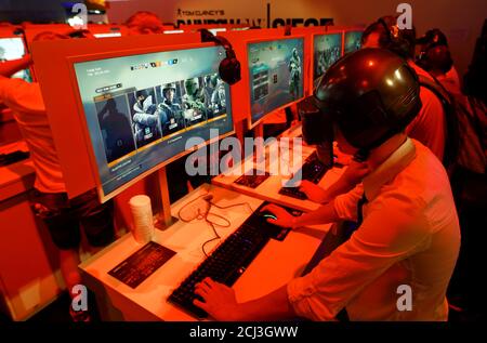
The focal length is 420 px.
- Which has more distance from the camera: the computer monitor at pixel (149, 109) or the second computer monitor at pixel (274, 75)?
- the second computer monitor
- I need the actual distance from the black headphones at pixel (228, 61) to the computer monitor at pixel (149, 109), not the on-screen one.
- 0.36 m
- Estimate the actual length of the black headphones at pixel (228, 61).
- 0.21 m
